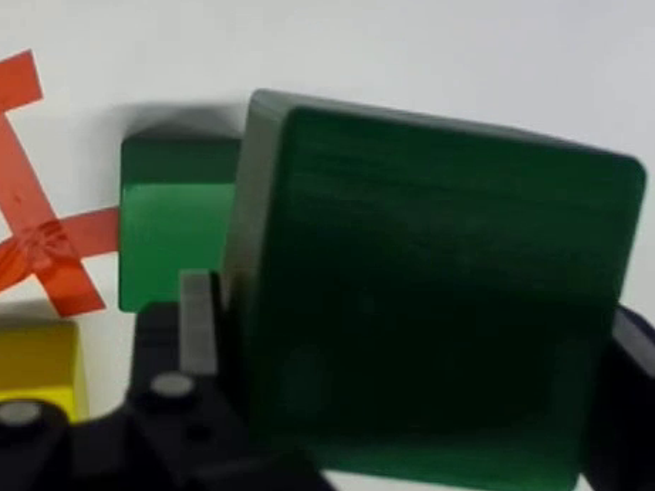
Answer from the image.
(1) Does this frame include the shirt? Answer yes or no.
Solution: No
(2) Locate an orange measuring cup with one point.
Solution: Not in view
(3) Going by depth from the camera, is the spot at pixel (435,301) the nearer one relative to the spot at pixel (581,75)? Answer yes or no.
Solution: Yes
